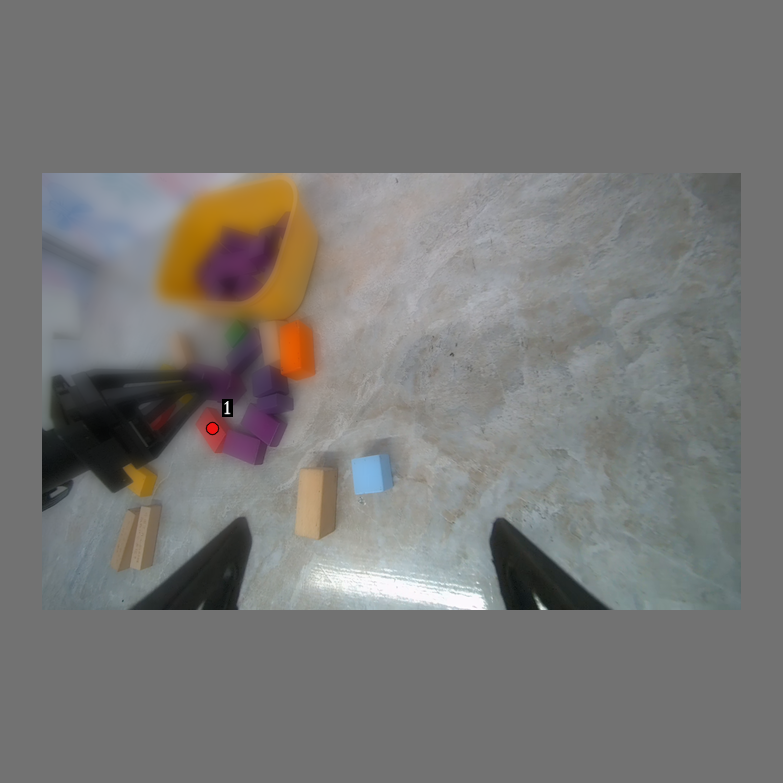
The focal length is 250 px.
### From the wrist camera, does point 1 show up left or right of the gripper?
Left, I think.

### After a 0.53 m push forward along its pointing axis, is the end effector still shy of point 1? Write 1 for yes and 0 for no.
0

